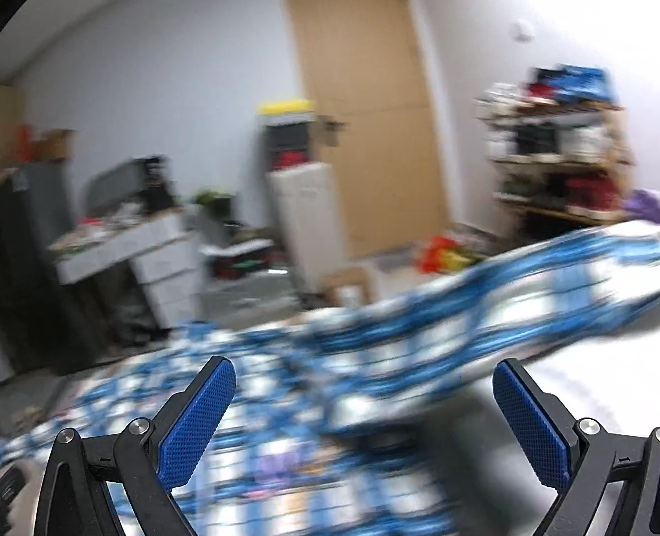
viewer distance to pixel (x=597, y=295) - 15cm
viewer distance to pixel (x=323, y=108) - 188cm
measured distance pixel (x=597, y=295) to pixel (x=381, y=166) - 205cm
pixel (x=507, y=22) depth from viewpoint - 101cm
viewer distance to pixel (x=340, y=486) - 29cm
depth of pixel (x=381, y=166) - 206cm
